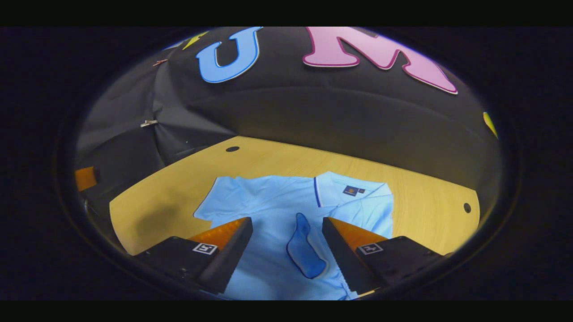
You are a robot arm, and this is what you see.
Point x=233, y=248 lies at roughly 3.2 inches from the camera.
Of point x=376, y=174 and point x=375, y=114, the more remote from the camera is point x=376, y=174.
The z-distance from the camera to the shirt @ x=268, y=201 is 10.1 inches.
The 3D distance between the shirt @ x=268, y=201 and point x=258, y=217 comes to 1.8 inches.
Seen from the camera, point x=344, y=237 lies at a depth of 3.7 inches.
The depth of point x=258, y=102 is 15.2 inches.
